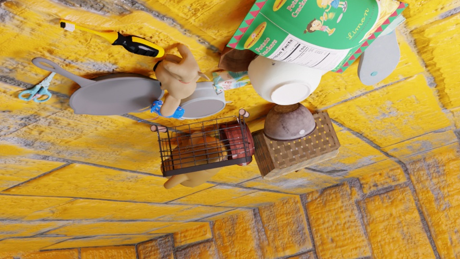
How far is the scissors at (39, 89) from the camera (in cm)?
91.4
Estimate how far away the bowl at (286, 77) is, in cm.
96.4
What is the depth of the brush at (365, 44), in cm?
97.7
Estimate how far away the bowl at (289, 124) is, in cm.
128.6
